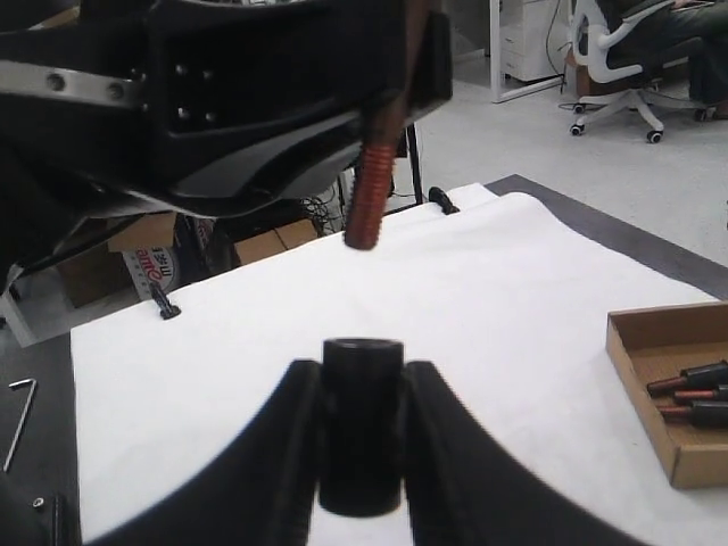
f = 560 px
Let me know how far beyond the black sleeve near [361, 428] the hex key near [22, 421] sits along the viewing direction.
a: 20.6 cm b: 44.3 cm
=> b
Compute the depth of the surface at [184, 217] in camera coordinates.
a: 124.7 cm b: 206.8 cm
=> b
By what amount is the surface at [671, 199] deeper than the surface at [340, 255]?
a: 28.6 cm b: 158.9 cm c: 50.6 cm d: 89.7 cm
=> b
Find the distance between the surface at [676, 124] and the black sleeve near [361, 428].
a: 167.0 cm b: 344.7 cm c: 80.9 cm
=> b
